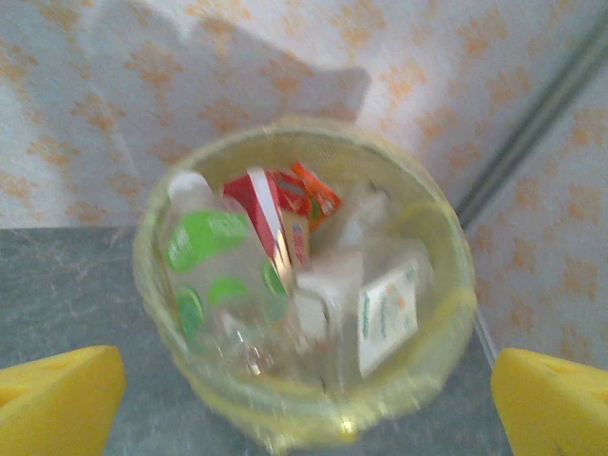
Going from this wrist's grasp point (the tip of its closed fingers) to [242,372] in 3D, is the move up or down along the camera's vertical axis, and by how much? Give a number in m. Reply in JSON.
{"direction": "down", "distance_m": 0.055}

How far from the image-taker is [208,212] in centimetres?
24.7

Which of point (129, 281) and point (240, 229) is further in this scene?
point (129, 281)

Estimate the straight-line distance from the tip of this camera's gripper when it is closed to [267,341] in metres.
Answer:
0.139

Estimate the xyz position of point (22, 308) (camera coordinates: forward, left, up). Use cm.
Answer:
(50.4, 39.1, -11.4)

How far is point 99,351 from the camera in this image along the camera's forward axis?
8.5cm

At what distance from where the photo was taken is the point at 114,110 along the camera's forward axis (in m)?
0.431

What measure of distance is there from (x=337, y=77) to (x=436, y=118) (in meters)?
0.159

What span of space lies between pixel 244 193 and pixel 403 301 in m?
0.153

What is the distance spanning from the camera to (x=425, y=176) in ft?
1.189

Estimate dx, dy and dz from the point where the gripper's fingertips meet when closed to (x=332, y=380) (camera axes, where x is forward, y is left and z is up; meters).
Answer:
(0.142, -0.016, -0.064)

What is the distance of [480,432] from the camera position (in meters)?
0.492

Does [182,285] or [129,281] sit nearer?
[182,285]

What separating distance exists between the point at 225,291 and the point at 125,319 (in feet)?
1.229

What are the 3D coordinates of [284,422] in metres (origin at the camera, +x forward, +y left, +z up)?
(0.221, 0.014, -0.118)

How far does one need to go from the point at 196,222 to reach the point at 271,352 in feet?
0.311

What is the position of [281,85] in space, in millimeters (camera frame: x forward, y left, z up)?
(433, 31, 163)

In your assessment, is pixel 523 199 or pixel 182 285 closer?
pixel 182 285

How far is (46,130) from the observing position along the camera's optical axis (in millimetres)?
440

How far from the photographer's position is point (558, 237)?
495 millimetres

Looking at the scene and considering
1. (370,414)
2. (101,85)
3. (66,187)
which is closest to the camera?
(370,414)

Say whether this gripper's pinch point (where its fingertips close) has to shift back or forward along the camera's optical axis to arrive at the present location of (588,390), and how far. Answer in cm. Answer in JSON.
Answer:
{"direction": "back", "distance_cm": 2.4}

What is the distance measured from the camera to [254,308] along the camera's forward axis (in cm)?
22.0

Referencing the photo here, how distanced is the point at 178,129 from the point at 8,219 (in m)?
0.323

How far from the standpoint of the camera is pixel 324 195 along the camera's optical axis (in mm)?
361

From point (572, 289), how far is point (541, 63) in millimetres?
288

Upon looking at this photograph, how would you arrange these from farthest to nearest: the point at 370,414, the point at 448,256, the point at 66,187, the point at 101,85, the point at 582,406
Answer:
1. the point at 66,187
2. the point at 101,85
3. the point at 448,256
4. the point at 370,414
5. the point at 582,406
